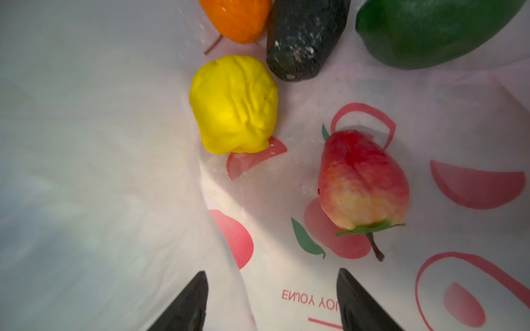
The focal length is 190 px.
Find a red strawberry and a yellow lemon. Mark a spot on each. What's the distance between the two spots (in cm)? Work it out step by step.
Red strawberry: pixel (362, 180), depth: about 12.2 cm
Yellow lemon: pixel (233, 104), depth: about 12.5 cm
Gap in the image plane: about 9.7 cm
Depth gap = 12.5 - 12.2 = 0.3 cm
Straight-line distance = sqrt(gap in the image plane^2 + depth gap^2) = sqrt(9.7^2 + 0.3^2) = 9.7 cm
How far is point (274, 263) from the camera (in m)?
0.180
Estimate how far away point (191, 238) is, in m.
0.204
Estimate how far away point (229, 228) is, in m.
0.191
